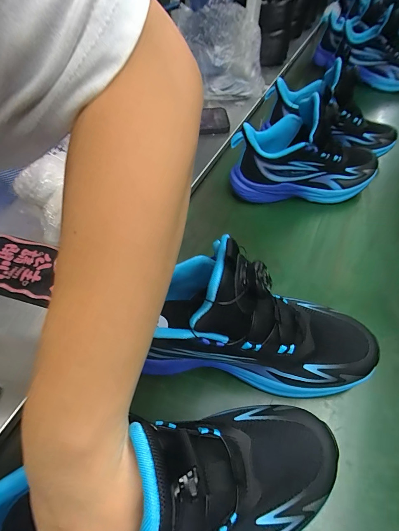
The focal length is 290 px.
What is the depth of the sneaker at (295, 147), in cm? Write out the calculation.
Edges: (230, 171), (377, 170)
True size across the line of sight ≈ 22.7 cm
Apparent size = √((377 - 230)² + (171 - 170)²) = 147 px
Distance from the camera = focal length · true size / apparent size = 290 · 22.7 / 147 = 44.8 cm
